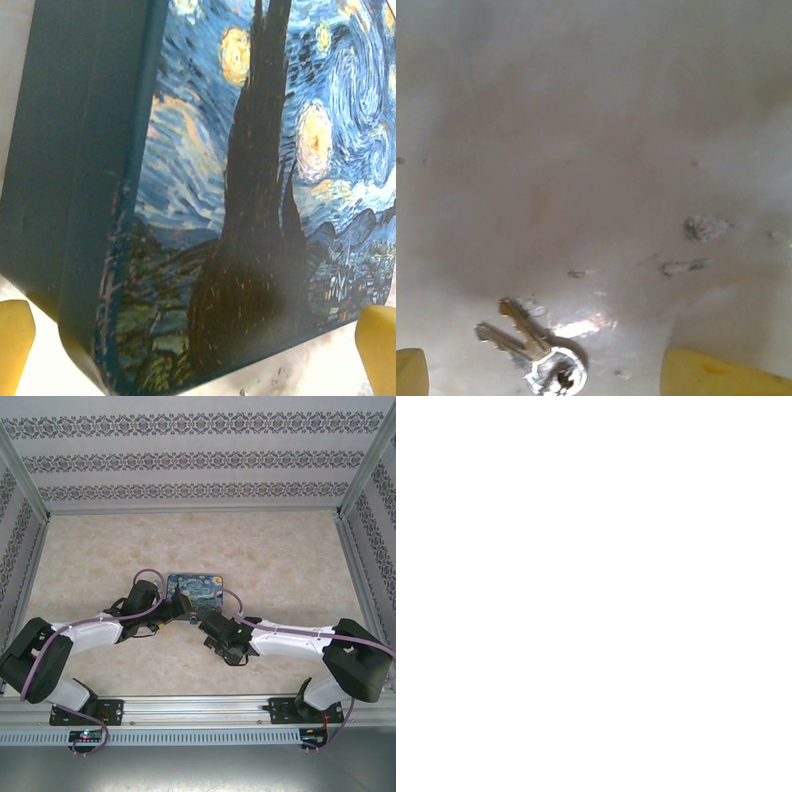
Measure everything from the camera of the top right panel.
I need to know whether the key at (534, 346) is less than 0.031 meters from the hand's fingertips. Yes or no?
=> yes
